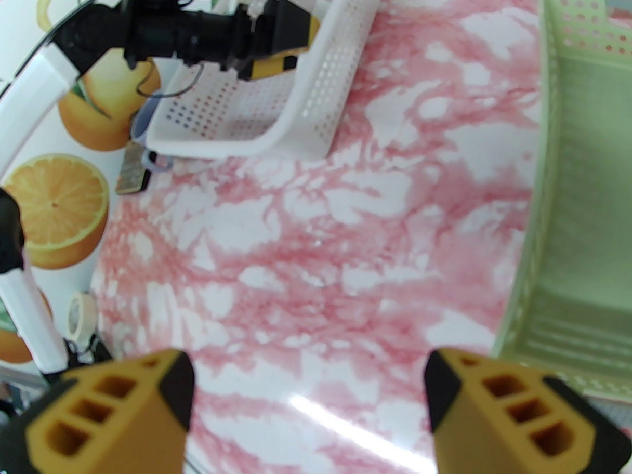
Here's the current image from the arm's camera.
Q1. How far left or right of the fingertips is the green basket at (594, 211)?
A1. 210 mm right.

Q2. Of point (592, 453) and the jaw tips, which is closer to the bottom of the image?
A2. Point (592, 453).

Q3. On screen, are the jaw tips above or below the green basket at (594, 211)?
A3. Below.

